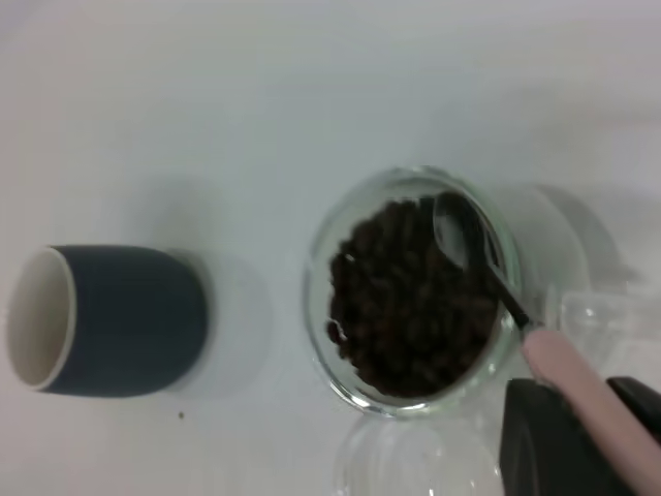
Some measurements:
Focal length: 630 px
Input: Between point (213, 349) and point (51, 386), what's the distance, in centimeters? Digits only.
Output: 9.3
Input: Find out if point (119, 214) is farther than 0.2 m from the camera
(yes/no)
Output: yes
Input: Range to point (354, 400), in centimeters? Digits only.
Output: 22.8
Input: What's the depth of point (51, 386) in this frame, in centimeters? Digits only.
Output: 33.7
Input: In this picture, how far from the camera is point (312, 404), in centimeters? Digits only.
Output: 33.5
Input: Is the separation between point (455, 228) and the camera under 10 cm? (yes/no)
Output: no
